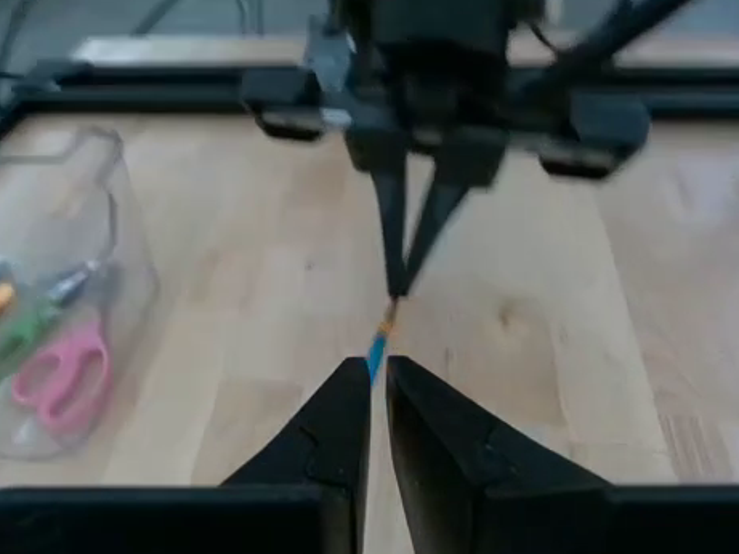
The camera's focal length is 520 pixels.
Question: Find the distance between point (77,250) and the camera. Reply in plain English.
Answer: Point (77,250) lies at roughly 36.8 cm from the camera.

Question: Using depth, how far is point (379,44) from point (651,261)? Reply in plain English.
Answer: The Euclidean distance from point (379,44) to point (651,261) measures 24.3 cm.

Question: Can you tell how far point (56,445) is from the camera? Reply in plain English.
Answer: From the viewpoint of this photo, point (56,445) is 26.4 cm away.

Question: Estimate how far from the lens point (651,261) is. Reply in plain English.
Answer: Point (651,261) appears at a camera distance of 35.2 cm.

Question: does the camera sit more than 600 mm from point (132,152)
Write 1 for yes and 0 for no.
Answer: 0

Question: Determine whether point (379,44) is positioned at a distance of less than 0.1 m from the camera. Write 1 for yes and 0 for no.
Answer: 0

